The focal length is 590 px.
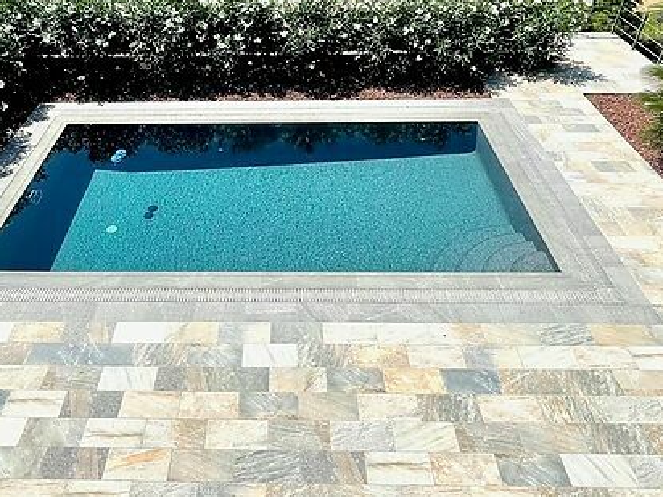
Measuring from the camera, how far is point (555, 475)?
469 centimetres

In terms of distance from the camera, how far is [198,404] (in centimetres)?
493

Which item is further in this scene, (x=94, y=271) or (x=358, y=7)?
(x=358, y=7)

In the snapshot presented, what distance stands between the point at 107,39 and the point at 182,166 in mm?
3124

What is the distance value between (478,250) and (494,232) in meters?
0.45

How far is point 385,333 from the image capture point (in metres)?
5.69

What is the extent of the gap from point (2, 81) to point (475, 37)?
7.76 metres

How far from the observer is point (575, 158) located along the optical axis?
8.43 metres

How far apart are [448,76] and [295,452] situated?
782cm

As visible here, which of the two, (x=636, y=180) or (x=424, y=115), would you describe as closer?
(x=636, y=180)

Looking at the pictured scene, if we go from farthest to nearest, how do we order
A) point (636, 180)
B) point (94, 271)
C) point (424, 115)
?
point (424, 115) → point (636, 180) → point (94, 271)

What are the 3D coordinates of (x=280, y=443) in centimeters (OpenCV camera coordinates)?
(-42, 147, 471)

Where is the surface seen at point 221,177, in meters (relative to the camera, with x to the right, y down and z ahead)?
(-1.62, -1.05, 8.38)

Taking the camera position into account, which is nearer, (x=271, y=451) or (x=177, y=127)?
(x=271, y=451)

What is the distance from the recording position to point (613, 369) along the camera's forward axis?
18.1 feet

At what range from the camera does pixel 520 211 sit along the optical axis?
7.53m

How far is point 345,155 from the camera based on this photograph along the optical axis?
8.93m

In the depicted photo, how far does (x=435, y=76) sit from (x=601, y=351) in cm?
637

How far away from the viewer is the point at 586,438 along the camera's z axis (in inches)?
195

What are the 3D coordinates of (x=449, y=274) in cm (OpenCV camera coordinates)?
(121, 24, 646)

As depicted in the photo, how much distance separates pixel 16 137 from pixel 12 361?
16.2ft

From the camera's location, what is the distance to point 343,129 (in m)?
9.32

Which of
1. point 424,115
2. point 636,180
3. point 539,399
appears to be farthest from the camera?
point 424,115
